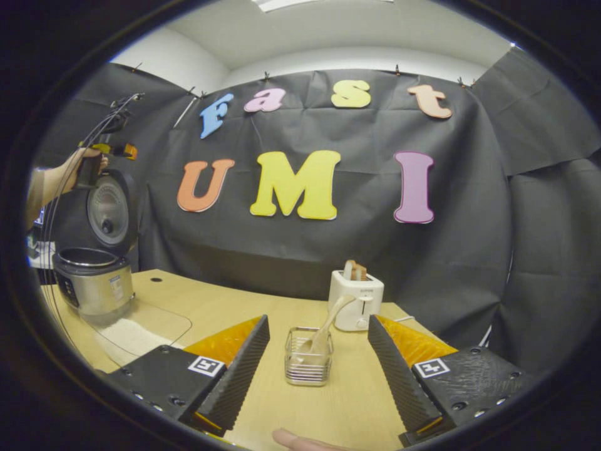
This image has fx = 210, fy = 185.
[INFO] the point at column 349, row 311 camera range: 46.1 centimetres.
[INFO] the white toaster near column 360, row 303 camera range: 45.8 centimetres.
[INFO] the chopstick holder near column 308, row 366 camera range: 25.2 centimetres.
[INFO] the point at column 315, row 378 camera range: 23.7 centimetres.
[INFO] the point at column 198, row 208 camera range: 87.4 centimetres.
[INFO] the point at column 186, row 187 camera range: 92.0 centimetres.
